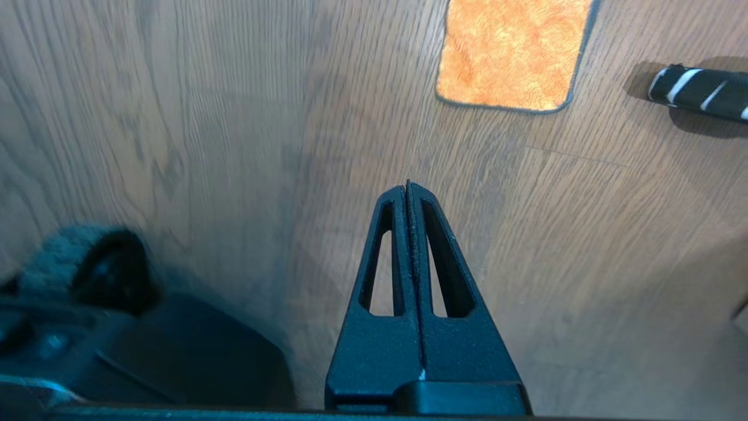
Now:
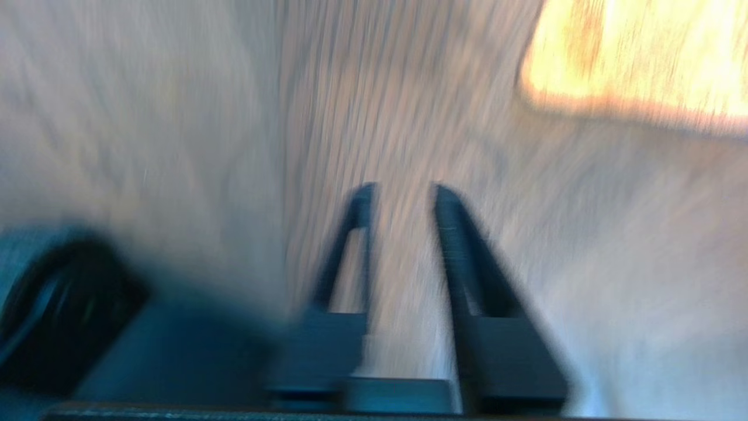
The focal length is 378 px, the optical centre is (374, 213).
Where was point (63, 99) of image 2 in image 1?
[158, 122]
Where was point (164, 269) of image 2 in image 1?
[184, 275]
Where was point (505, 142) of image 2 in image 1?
[434, 135]
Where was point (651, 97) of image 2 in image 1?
[502, 100]
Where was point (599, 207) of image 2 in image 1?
[498, 178]
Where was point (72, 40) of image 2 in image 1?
[180, 83]
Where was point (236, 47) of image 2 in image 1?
[280, 83]
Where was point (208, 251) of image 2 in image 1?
[227, 249]
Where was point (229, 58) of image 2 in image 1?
[274, 90]
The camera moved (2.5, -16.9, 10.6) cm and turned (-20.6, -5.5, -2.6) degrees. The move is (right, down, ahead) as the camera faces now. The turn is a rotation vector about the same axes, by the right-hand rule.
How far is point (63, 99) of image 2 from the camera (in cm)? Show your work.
Same point in image 1: (158, 122)
Lens distortion: small
Without the rotation = (158, 122) rotated by (20.6, 5.5, 2.6) degrees = (180, -44)
Parallax in y = -44 - 99 = -143 px
Pixels from centre = -44 - 213 = -257 px
Depth = (focal length * move down - pixels from centre * move ahead) / parallax = (378 * (-16.9) - (-257) * 10.6) / (-143) = (-6388.2 - (-2724.2)) / (-143) = -3664 / (-143) = 25.6 cm
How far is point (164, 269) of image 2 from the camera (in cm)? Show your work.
Same point in image 1: (184, 275)
Lens distortion: small
Without the rotation = (184, 275) rotated by (20.6, 5.5, 2.6) degrees = (227, 130)
Parallax in y = 130 - 269 = -139 px
Pixels from centre = 130 - 213 = -83 px
Depth = (focal length * move down - pixels from centre * move ahead) / parallax = (378 * (-16.9) - (-83) * 10.6) / (-139) = (-6388.2 - (-879.8)) / (-139) = -5508.4 / (-139) = 39.6 cm
